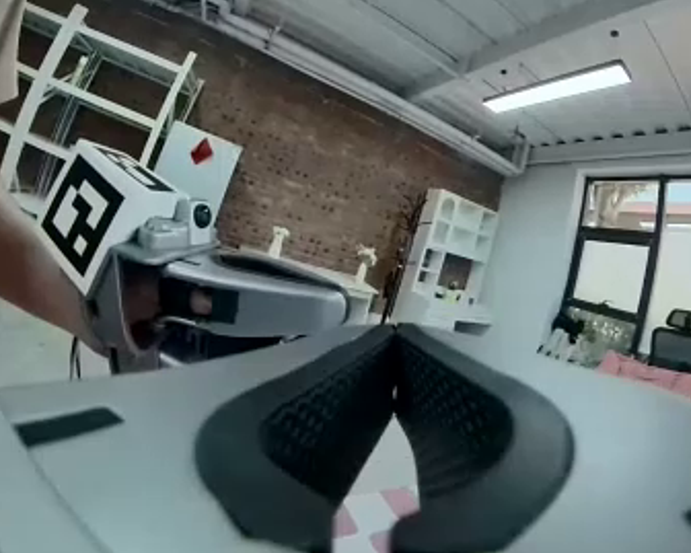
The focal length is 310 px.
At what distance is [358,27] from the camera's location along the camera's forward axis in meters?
2.100

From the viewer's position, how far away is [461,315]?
3.265m

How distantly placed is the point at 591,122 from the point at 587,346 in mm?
2431

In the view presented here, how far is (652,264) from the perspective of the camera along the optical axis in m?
2.262

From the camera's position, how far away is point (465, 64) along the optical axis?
2.013m

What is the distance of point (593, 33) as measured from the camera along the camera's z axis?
3.446ft

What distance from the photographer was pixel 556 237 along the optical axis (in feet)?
10.197

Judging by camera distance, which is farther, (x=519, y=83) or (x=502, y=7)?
(x=519, y=83)

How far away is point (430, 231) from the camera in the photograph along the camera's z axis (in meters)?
3.246

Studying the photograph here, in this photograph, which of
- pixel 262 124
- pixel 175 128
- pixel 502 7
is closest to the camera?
pixel 502 7

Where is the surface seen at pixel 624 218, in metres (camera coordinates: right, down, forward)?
(3.002, -0.415, 2.550)

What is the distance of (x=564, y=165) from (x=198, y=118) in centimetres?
407.6

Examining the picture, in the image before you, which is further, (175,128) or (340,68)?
(340,68)

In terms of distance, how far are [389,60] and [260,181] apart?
174.3 cm

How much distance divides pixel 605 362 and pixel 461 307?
166.8 cm

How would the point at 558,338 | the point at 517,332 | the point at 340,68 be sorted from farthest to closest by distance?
the point at 517,332, the point at 558,338, the point at 340,68

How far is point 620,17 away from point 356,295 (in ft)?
9.141

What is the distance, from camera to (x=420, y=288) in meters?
3.489

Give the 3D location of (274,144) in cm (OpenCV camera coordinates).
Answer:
(-70.7, -120.1, 275.5)

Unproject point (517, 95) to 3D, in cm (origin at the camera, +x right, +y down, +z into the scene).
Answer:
(125.4, -127.1, 176.3)

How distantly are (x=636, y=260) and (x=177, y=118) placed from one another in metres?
4.645

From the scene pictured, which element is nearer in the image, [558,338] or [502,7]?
[502,7]

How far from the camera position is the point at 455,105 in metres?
2.983
